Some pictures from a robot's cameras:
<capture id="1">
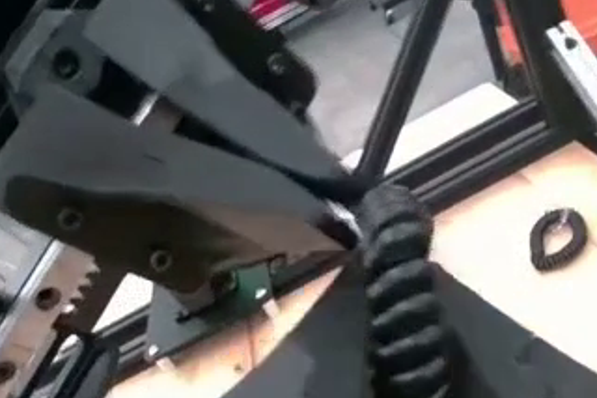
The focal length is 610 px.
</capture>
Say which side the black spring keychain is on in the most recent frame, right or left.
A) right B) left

A

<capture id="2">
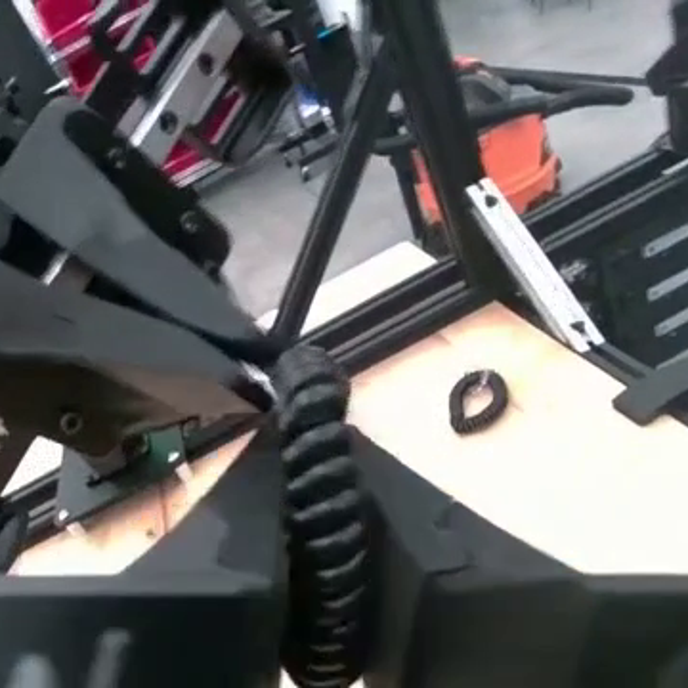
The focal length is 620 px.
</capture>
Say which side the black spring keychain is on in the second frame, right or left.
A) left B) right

B

